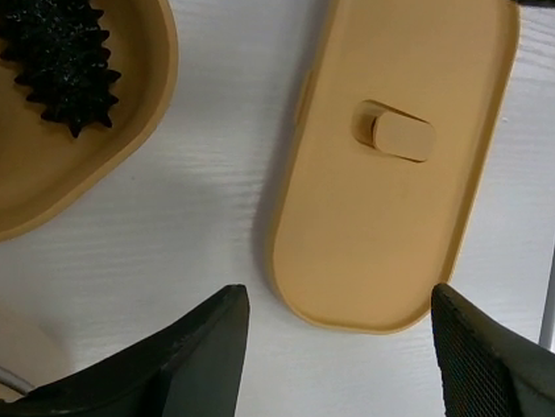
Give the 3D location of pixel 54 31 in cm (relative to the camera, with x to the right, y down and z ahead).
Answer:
(-6.4, -5.1, 15.9)

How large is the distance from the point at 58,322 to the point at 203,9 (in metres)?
0.128

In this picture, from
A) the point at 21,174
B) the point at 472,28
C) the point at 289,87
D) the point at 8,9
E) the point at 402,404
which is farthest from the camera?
the point at 402,404

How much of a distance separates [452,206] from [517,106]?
68 millimetres

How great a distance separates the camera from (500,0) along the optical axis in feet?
0.823

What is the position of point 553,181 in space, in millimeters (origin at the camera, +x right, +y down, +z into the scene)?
(163, -16, 291)

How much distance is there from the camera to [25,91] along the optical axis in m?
0.176

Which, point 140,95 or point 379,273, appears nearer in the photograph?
point 140,95

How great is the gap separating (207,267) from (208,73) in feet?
0.252

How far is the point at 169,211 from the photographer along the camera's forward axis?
0.675 ft

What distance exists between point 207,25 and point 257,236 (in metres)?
0.085

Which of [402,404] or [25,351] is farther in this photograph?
[402,404]

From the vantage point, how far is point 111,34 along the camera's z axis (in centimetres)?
18.1

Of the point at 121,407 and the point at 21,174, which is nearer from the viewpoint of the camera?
the point at 121,407

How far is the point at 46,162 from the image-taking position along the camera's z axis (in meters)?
0.180

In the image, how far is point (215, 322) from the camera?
116mm

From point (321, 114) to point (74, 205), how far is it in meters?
0.103

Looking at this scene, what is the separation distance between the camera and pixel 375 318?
250 millimetres

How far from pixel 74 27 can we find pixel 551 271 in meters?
0.286

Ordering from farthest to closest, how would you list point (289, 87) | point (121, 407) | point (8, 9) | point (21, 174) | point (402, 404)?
point (402, 404)
point (289, 87)
point (21, 174)
point (8, 9)
point (121, 407)

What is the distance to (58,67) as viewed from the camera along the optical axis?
0.529 feet

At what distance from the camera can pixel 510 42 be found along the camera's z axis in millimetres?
255

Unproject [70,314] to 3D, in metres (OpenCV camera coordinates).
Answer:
(-0.076, 0.040, 0.197)
